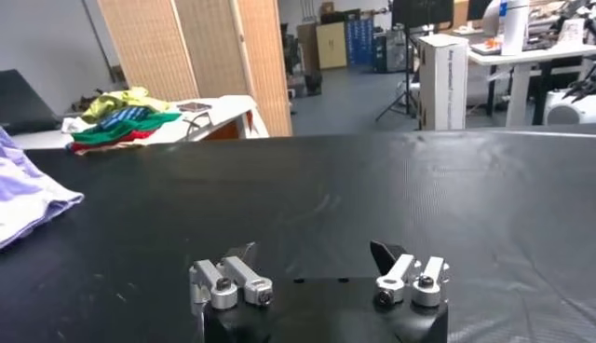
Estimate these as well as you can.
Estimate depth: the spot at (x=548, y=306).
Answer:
232 millimeters.
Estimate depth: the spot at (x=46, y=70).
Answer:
3204 millimeters.
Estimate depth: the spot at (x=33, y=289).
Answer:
353 millimeters.
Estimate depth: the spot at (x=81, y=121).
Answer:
1192 millimeters.
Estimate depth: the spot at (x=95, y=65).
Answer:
3661 millimeters.
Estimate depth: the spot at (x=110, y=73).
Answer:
3824 millimeters.
